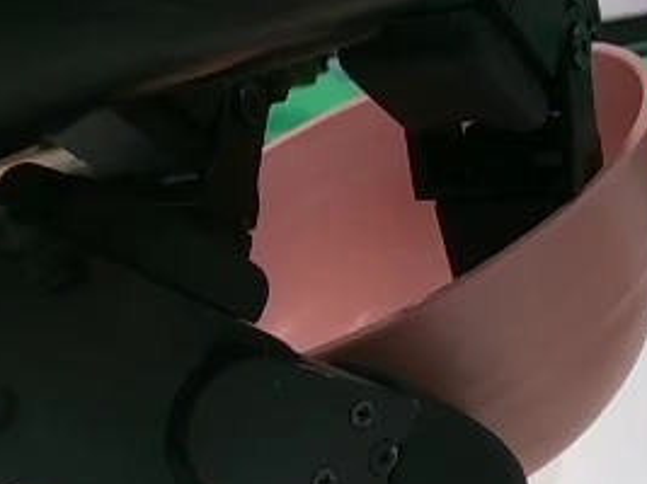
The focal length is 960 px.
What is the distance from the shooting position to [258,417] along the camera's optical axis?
3.93 inches

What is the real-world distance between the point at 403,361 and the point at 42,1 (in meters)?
0.079

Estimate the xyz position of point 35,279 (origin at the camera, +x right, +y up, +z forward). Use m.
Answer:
(-0.025, -0.003, 0.089)

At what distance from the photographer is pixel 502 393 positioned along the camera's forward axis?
13.6 centimetres

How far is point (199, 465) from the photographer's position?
9.6cm

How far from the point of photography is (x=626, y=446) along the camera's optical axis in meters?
0.360

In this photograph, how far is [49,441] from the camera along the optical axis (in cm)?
9.0

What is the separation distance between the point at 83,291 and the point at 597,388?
9.0 centimetres

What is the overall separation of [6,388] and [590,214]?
84mm

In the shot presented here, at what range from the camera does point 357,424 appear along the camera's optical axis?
10.7 centimetres

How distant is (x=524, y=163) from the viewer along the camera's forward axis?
0.136 metres

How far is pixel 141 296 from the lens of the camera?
0.095 meters

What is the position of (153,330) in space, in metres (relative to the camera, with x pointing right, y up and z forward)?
(-0.016, -0.009, 0.096)

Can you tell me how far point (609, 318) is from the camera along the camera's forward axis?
14.5cm

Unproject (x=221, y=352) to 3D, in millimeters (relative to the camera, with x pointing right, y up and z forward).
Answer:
(-10, -11, 100)

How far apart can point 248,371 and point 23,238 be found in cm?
2.5
